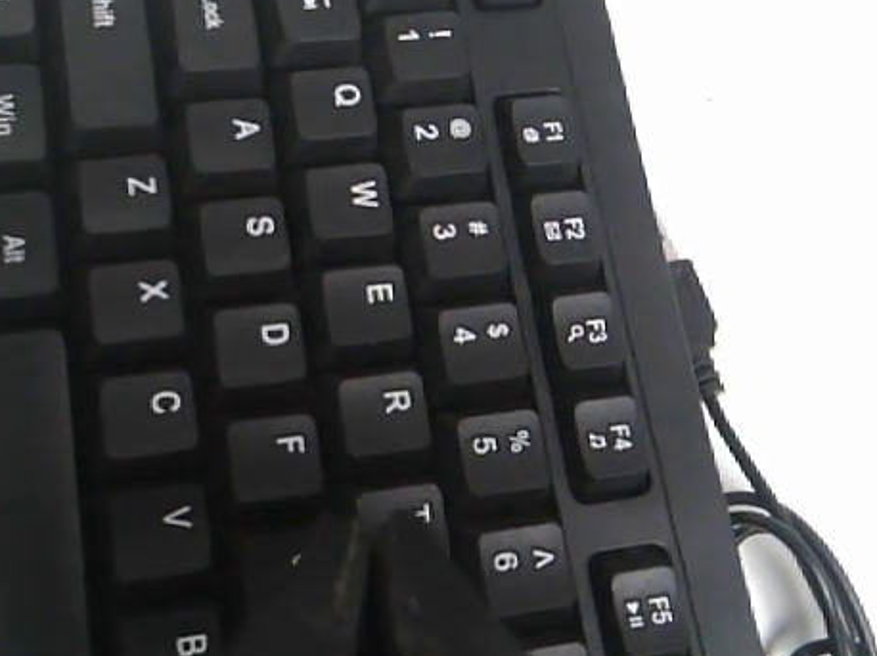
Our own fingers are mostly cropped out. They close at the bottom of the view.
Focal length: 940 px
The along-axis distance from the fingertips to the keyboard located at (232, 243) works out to 2 inches.
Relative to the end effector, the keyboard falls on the left.
